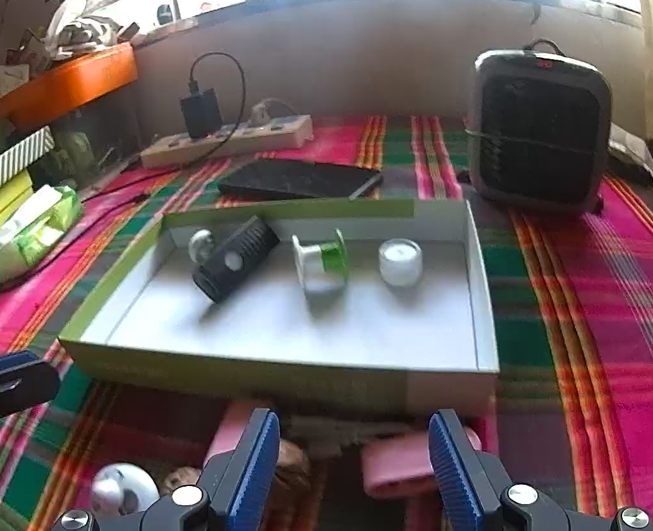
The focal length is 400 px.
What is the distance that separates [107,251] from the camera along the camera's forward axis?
35.7cm

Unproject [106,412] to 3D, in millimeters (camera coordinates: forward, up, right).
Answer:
(196, -82, -132)

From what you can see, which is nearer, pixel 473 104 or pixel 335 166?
pixel 473 104

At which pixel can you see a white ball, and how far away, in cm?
(124, 487), 13.5 cm

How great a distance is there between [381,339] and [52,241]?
1.315 ft

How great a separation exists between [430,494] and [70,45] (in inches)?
27.36

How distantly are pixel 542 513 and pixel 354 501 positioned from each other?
101mm

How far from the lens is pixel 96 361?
0.651ft

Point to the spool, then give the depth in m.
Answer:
[319, 257], 0.232 m

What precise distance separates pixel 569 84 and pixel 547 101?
0.024m

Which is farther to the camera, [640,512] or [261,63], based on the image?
[261,63]

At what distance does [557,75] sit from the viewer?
0.765 ft

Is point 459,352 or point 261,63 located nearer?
point 459,352

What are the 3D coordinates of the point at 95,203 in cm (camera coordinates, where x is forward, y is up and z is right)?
(48.0, 9.5, -32.1)

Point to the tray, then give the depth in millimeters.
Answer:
[282, 380], 168 millimeters

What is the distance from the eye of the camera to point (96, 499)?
13.0 cm

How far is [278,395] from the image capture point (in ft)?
0.579

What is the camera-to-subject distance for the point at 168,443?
17.6 cm

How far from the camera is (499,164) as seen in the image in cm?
29.2

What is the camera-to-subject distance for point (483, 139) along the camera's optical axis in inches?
11.45
